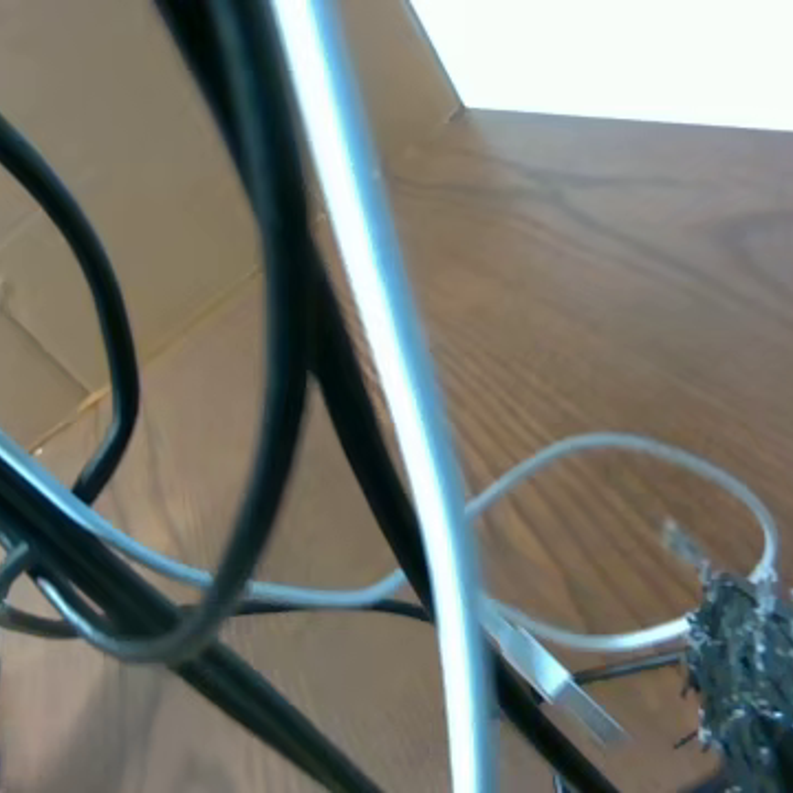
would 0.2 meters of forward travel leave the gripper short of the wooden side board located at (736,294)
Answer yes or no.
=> Yes
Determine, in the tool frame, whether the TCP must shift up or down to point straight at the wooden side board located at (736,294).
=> Down
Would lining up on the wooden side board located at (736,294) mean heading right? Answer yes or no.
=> Yes
